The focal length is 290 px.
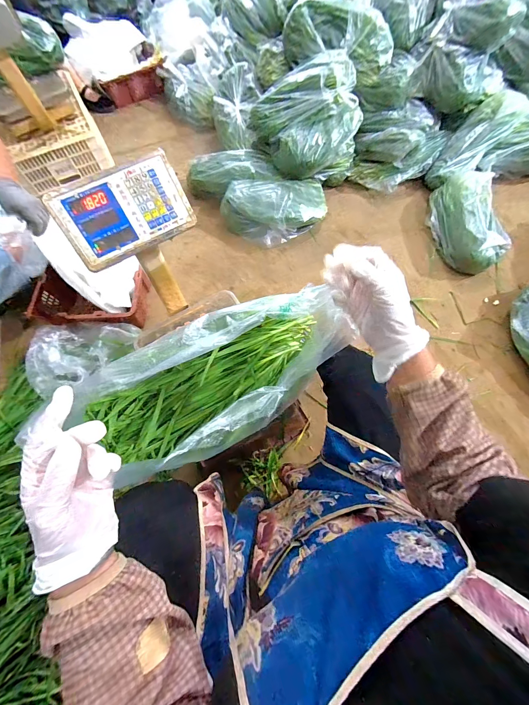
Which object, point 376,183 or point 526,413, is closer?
point 526,413

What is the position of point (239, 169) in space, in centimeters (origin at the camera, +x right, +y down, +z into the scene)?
(-9.5, -70.9, 113.7)

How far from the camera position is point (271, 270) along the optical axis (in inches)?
43.53

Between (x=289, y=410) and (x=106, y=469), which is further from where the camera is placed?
(x=289, y=410)

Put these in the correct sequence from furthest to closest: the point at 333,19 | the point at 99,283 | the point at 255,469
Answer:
the point at 333,19 → the point at 99,283 → the point at 255,469

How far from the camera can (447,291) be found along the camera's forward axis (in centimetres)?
102.4

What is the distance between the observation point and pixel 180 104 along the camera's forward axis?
1.423 meters

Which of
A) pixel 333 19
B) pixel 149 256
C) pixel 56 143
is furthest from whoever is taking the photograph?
pixel 56 143

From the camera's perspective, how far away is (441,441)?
0.315 m

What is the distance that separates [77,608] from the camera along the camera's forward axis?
9.92 inches

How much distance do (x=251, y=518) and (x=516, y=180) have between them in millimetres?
1675

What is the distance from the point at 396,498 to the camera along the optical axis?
44.4 cm

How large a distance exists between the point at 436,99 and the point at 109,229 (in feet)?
4.536

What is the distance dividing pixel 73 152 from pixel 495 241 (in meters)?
1.648

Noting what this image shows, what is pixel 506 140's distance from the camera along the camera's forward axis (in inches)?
46.08

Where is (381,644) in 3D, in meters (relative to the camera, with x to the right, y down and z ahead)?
(0.083, 0.206, 0.207)

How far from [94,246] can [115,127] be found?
1410 millimetres

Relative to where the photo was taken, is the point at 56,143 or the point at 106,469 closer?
the point at 106,469

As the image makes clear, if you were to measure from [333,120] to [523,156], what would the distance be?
31.11 inches

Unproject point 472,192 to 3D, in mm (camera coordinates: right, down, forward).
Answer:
(754, -582, 1065)

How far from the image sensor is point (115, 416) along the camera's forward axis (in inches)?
19.61

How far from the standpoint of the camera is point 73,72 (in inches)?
56.96

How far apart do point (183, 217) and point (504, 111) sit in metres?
1.395
